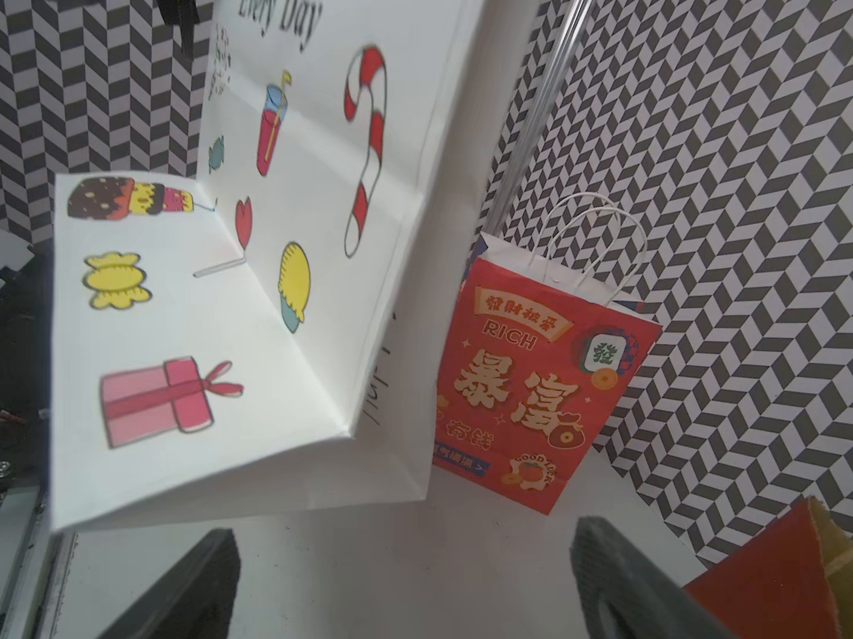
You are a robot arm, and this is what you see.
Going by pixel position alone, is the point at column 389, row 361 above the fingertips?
yes
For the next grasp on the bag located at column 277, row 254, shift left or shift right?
left
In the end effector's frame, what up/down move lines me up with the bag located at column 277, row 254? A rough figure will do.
up by 4 centimetres
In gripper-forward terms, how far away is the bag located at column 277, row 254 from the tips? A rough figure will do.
9 centimetres
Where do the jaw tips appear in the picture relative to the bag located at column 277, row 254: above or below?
below
